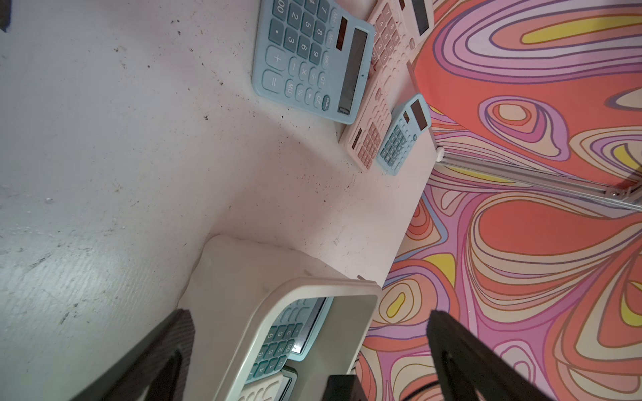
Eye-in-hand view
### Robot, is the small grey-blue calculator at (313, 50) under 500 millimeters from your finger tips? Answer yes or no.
yes

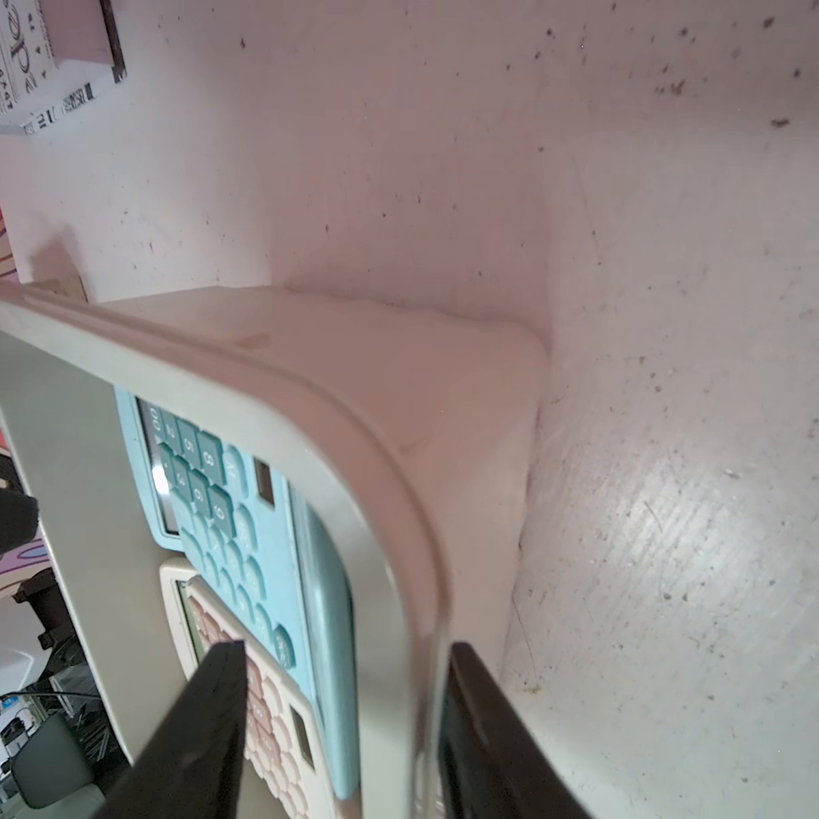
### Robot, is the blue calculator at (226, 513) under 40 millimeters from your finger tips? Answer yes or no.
no

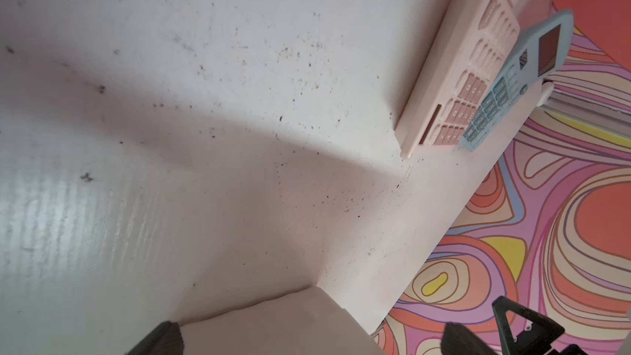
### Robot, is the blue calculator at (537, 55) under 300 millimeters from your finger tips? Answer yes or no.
no

